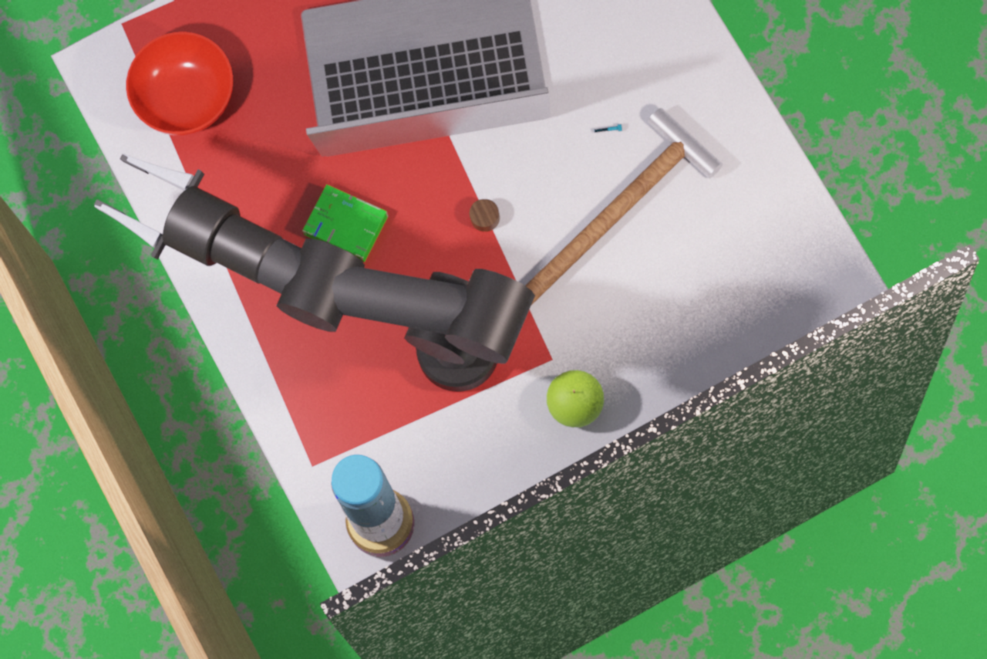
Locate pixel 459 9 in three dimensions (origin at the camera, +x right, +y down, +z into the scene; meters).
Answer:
(-0.045, -0.423, 3.510)

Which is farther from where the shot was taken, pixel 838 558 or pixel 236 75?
pixel 838 558

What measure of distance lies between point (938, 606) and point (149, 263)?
1342mm

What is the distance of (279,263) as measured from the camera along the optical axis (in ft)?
10.424

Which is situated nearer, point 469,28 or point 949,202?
point 469,28

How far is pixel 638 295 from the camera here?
3407mm

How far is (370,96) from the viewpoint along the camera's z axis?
348.7 centimetres

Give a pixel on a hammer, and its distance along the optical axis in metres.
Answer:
(629, 197), 3.414 metres

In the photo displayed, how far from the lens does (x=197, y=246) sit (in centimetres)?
319.9

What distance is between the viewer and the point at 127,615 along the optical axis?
160.11 inches

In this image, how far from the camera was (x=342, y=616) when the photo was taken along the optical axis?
2901 mm

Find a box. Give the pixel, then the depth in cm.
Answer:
(345, 222), 343.4 cm

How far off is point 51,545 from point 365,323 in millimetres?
923

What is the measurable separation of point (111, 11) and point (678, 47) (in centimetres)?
121.2

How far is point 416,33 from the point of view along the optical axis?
350.5cm

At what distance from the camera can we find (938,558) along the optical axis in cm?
400.8

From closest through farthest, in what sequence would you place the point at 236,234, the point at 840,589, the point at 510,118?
the point at 236,234 → the point at 510,118 → the point at 840,589

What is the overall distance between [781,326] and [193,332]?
1154mm

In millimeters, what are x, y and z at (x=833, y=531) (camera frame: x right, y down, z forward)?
(516, 307, 4029)
